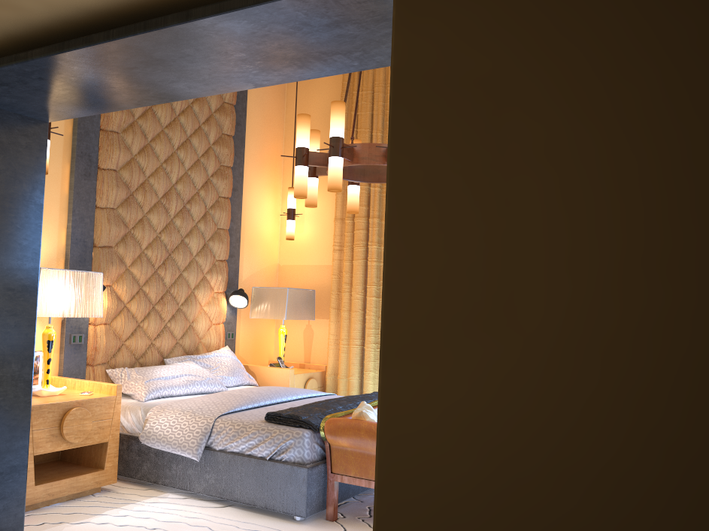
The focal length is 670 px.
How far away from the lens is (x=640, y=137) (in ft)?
2.81

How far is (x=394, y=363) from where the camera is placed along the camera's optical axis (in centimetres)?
100

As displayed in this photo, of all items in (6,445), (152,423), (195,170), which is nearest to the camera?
(6,445)

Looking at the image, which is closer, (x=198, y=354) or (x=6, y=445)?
(x=6, y=445)

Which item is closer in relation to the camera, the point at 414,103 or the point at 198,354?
the point at 414,103

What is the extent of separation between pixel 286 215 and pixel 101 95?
4020 mm

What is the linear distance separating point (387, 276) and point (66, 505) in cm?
369

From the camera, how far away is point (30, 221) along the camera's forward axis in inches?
125

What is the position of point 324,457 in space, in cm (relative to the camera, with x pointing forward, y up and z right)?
(401, -116, -18)

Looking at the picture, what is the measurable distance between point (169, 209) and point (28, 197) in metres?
2.39

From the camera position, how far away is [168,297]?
218 inches

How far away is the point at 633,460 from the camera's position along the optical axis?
0.83 meters

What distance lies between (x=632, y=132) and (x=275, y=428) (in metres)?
3.43

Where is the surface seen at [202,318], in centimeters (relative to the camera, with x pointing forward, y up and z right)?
(588, -47, -135)

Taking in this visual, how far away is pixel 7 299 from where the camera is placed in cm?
307

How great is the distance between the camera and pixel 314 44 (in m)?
2.18

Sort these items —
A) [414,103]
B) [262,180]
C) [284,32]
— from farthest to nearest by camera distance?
1. [262,180]
2. [284,32]
3. [414,103]

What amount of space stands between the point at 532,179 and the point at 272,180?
6.17 m

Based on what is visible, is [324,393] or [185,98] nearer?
[185,98]

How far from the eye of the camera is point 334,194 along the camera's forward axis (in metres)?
6.76

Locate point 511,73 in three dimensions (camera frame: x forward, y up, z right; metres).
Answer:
(0.95, 0.27, 0.22)

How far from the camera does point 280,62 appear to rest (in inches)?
92.4

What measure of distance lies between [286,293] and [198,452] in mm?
2237
